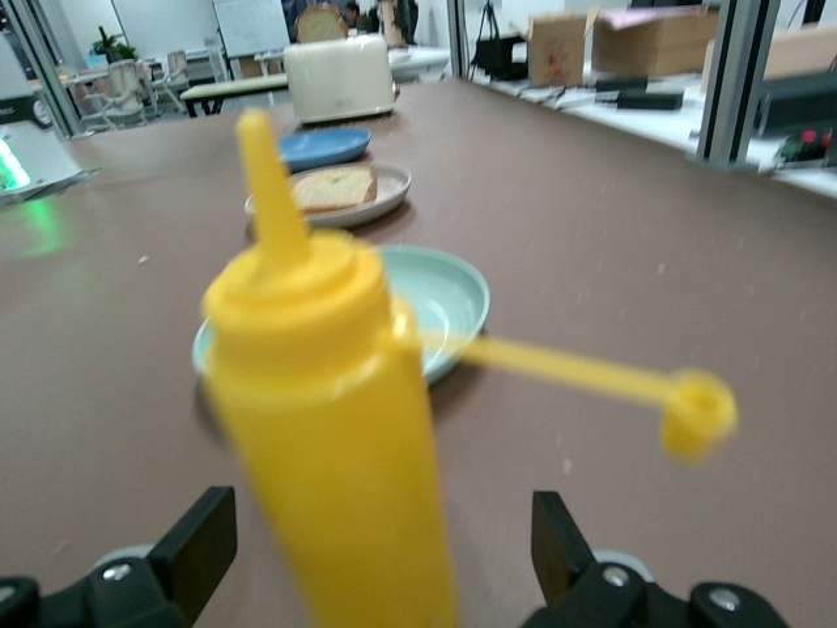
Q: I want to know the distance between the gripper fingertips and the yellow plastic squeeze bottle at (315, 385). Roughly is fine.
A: 9 centimetres
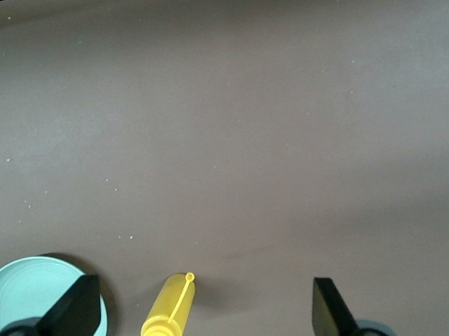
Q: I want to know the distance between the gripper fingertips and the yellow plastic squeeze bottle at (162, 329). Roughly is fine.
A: 29 centimetres
